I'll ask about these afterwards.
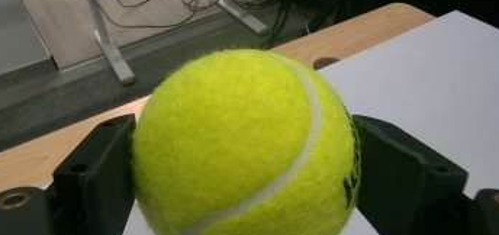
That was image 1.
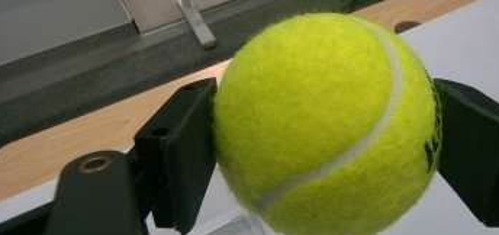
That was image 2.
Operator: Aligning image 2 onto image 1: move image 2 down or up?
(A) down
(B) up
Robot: A
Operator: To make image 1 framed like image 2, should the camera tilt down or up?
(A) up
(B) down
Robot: B
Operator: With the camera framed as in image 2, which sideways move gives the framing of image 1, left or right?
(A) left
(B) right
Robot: B
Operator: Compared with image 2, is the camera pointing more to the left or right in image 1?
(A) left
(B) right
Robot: B
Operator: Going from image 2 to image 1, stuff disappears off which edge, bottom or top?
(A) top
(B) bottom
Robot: B
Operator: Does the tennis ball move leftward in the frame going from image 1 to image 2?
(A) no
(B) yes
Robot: A
